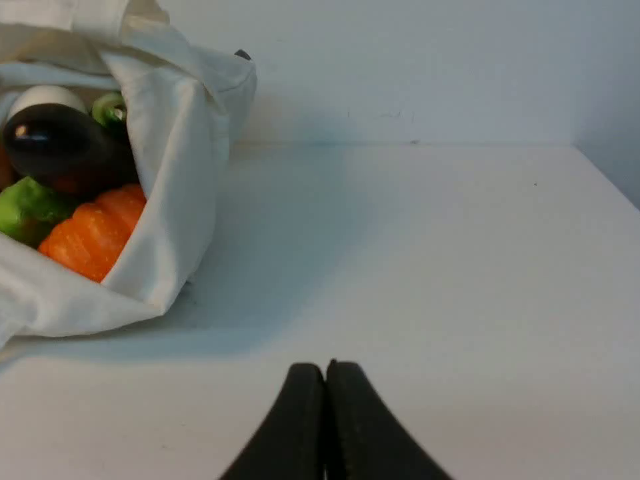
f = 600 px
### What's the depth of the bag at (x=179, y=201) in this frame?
Around 12.5 inches

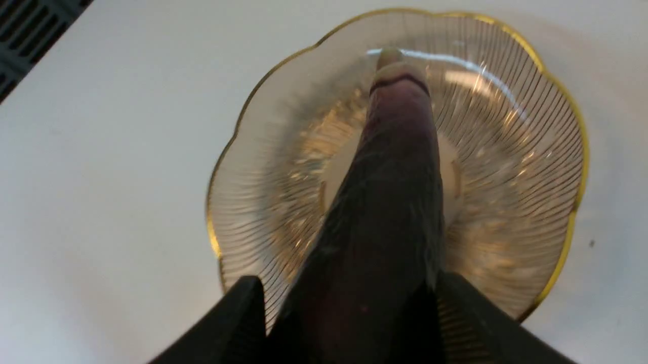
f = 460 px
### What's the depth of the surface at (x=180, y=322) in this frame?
Around 12.0 inches

